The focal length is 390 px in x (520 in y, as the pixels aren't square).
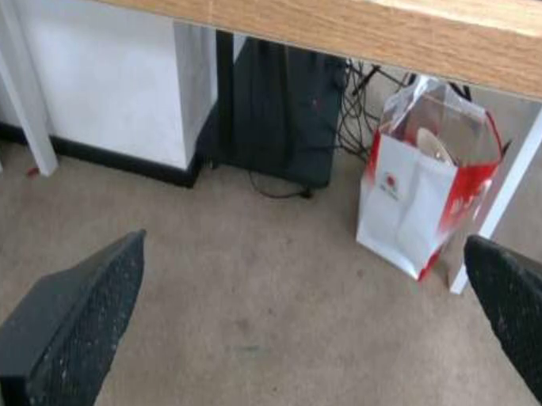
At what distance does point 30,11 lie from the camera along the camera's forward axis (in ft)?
3.458

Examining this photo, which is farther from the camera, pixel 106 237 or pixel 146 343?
pixel 106 237

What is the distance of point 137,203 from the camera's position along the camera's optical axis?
1.185m

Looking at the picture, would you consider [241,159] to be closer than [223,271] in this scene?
No

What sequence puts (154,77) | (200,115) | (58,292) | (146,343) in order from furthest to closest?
(200,115) → (154,77) → (146,343) → (58,292)

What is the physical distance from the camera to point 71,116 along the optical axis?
1214mm

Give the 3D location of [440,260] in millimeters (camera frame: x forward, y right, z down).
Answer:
(1125, 498, 130)

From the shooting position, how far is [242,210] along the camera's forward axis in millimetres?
1196

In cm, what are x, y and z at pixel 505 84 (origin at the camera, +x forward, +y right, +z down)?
(17.1, 10.4, -3.9)

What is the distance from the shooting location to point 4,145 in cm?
128.5

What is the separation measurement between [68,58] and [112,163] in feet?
0.871

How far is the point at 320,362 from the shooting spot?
91.9 centimetres

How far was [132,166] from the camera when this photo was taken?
1246 mm

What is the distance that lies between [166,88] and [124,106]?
157 mm

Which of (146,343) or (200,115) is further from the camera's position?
(200,115)

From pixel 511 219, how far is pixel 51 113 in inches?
58.97

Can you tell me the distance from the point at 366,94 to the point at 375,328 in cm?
83.1

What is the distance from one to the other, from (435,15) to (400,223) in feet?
3.044

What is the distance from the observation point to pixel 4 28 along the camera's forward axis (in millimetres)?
1030

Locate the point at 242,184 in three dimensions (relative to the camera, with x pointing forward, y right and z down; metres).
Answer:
(1.262, -0.095, -0.041)

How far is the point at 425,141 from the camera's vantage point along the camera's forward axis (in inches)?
41.28

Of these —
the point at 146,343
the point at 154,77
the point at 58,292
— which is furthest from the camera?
the point at 154,77

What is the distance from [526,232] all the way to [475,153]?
370mm
